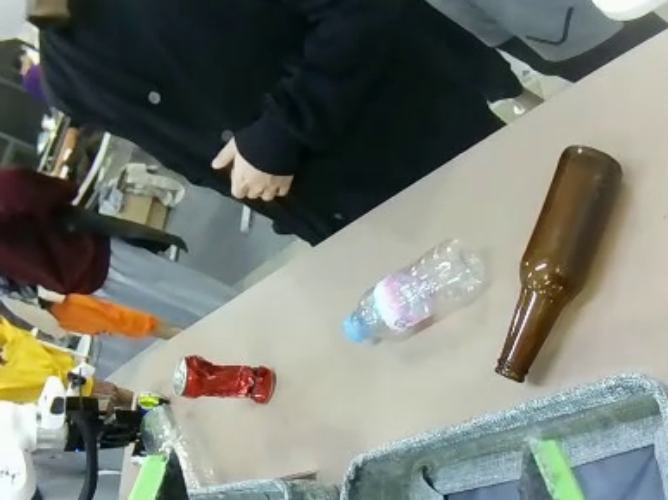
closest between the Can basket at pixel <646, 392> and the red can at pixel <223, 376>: the Can basket
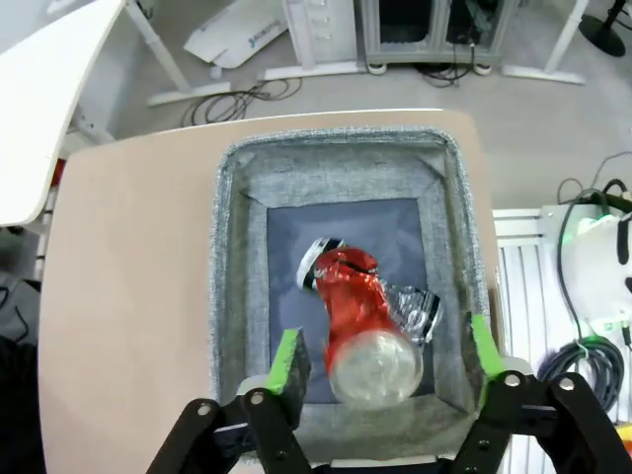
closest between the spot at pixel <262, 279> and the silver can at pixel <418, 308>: the silver can at pixel <418, 308>
